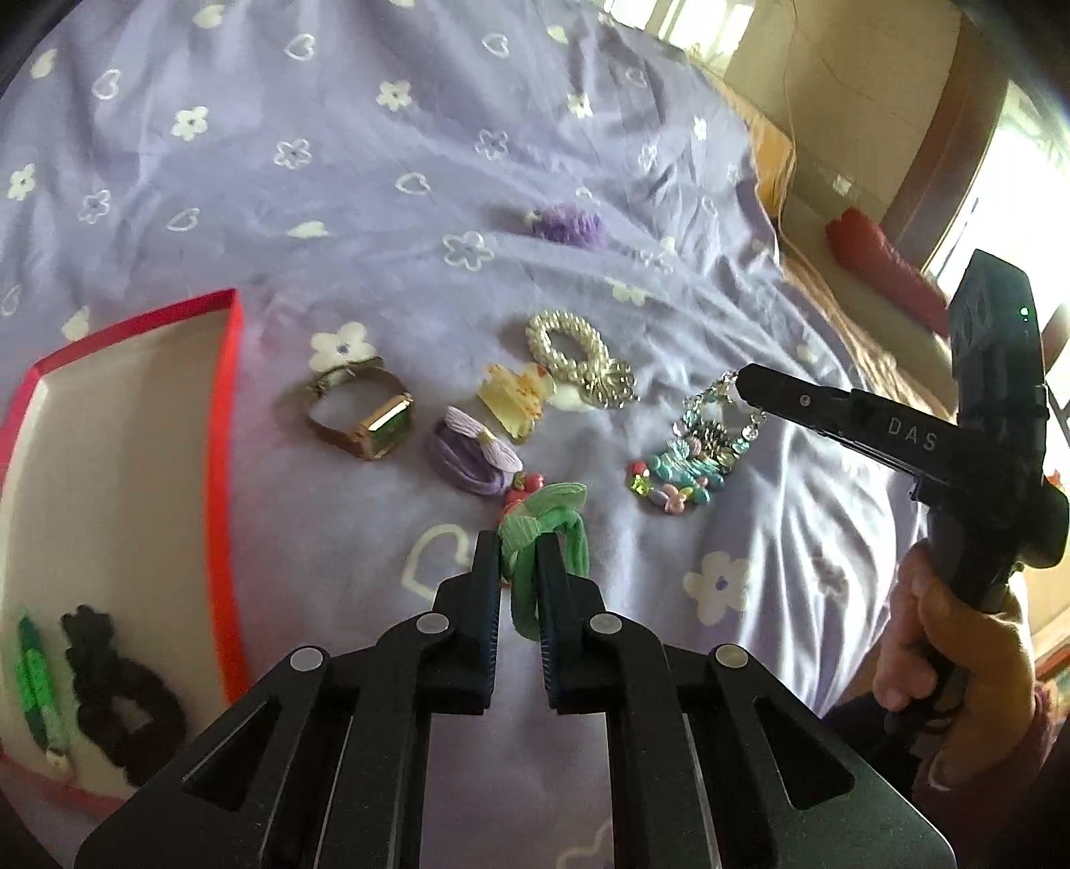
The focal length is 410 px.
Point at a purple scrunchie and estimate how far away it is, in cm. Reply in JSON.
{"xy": [455, 456], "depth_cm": 20.2}
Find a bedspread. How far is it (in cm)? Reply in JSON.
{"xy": [347, 164], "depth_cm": 35.1}
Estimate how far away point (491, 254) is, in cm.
32.2
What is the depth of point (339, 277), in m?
0.27
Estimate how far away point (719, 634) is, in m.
0.16
